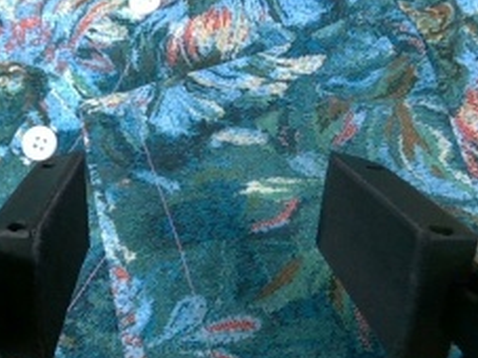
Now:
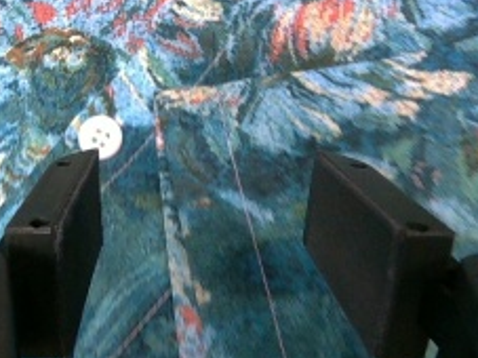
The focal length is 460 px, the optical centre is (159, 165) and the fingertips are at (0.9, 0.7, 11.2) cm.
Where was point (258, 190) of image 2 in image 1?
[166, 167]
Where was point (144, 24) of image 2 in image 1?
[68, 50]
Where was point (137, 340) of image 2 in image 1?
[82, 299]
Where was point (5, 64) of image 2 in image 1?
out of view
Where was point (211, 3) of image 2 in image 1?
[118, 27]
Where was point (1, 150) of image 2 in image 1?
out of view
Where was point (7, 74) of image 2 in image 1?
out of view
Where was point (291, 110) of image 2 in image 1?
[186, 101]
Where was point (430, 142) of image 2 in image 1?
[292, 110]
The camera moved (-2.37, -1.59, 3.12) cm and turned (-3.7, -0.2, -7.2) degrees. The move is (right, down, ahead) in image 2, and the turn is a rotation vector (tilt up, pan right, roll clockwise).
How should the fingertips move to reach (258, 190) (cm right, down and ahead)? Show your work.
Match in image 1: (166, 167)
Lens distortion: small
Corrected for the turn = (166, 167) rotated by (3.7, 0.2, 7.2) degrees = (169, 138)
Shift in x = 169 - 258 = -89 px
Pixels from centre = 169 - 159 = 10 px
Depth = (focal length · move right - pixels from centre · move ahead) / shift = (460 · (-2.37) - 10 · 3.12) / (-89) = (-1090.2 - 31.2) / (-89) = -1121.4 / (-89) = 12.6 cm
Right of the camera = (x - centre x) · depth / focal length = (258 - 159) · 12.6 / 460 = 2.7 cm
Down from the camera = (y - centre y) · depth / focal length = (190 - 165) · 12.6 / 460 = 0.7 cm
Offset = (right, down, depth) - fingertips = (2.7, 0.7, 12.6) - (0.9, 0.7, 11.2) = (1.8, 0.0, 1.4) cm
Between the fingers? maybe
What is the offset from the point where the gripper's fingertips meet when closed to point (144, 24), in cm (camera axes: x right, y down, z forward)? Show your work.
Match in image 1: (68, 50)
Lens distortion: small
Corrected for the turn = (68, 50) rotated by (3.7, 0.2, 7.2) degrees = (85, 7)
Shift in x = 85 - 144 = -59 px
Pixels from centre = 85 - 159 = -74 px
Depth = (focal length · move right - pixels from centre · move ahead) / shift = (460 · (-2.37) - (-74) · 3.12) / (-59) = (-1090.2 - (-230.88)) / (-59) = -859.32 / (-59) = 14.6 cm
Right of the camera = (x - centre x) · depth / focal length = (144 - 159) · 14.6 / 460 = -0.5 cm
Down from the camera = (y - centre y) · depth / focal length = (24 - 165) · 14.6 / 460 = -4.5 cm
Offset = (right, down, depth) - fingertips = (-0.5, -4.5, 14.6) - (0.9, 0.7, 11.2) = (-1.4, -5.2, 3.4) cm
Between the fingers? no
